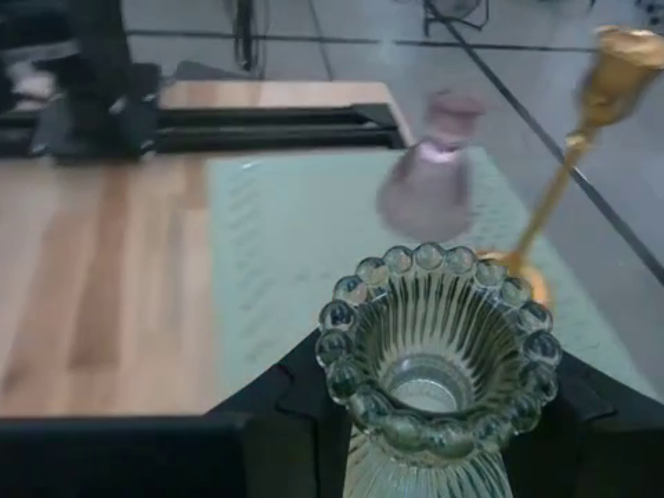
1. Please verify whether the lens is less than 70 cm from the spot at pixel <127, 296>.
yes
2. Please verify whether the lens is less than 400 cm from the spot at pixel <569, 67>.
yes
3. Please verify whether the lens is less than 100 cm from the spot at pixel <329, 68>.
no
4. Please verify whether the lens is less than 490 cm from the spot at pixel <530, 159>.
yes
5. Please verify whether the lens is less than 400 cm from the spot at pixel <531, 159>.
yes
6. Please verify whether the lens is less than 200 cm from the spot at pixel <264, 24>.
no
